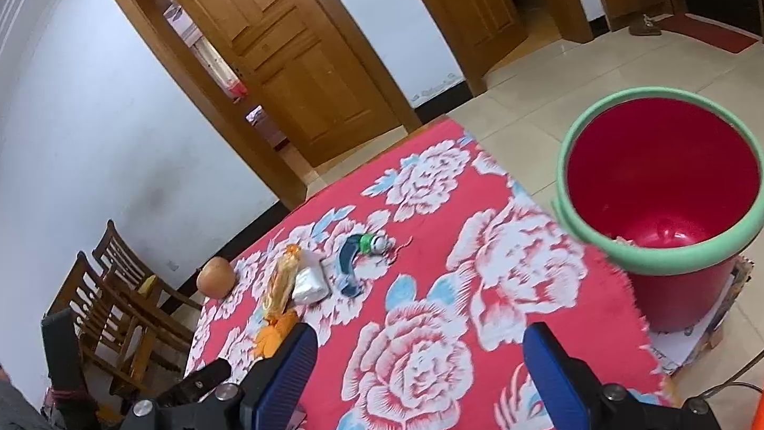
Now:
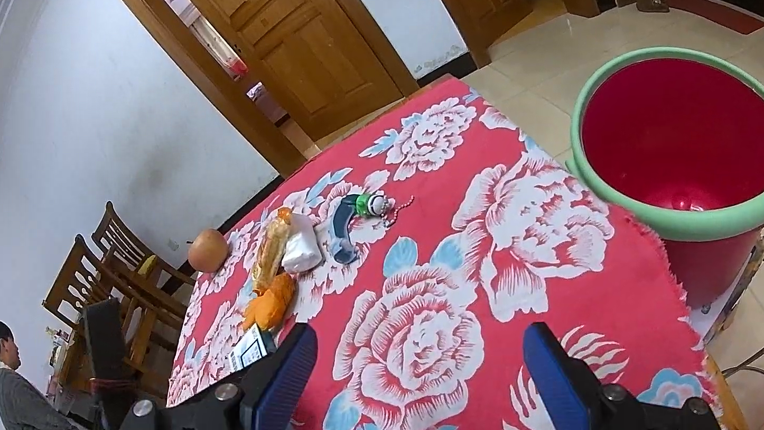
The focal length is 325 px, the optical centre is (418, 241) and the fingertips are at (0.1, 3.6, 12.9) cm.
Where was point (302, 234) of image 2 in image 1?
[310, 269]
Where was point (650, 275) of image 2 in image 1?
[616, 310]
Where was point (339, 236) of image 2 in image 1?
[345, 272]
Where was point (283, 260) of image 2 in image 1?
[294, 293]
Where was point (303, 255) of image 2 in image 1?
[311, 288]
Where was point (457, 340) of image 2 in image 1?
[450, 366]
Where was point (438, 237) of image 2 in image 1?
[434, 275]
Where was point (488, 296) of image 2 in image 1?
[477, 328]
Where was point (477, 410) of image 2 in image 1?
[467, 424]
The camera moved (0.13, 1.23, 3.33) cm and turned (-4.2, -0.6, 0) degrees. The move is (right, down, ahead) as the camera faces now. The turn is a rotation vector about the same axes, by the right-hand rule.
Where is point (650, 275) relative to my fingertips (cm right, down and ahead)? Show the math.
Same point in image 1: (616, 310)
Lens distortion: too large to triangulate
Depth ~ 14.3 cm
Right of the camera ~ 12.6 cm
Down from the camera ~ 1.9 cm
From the fingertips = (right, down, depth) - fingertips = (12.6, 1.9, 14.3) - (0.1, 3.6, 12.9) = (12.5, -1.7, 1.4) cm
Between the fingers? no
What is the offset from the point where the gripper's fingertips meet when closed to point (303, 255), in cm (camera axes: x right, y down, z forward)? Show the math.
Same point in image 1: (311, 288)
Lens distortion: small
Corrected for the turn = (311, 288) rotated by (4.2, 0.6, 0) degrees = (316, 264)
Parallax in x = 316 - 303 = 13 px
Pixels from centre = 316 - 418 = -102 px
Depth = (focal length * move right - pixels from centre * move ahead) / parallax = (325 * 0.13 - (-102) * 3.33) / 13 = (42.25 - (-339.66)) / 13 = 381.91 / 13 = 29.4 cm
Right of the camera ~ -10.9 cm
Down from the camera ~ 1.3 cm
From the fingertips = (right, down, depth) - fingertips = (-10.9, 1.3, 29.4) - (0.1, 3.6, 12.9) = (-11.0, -2.3, 16.5) cm
Between the fingers? no
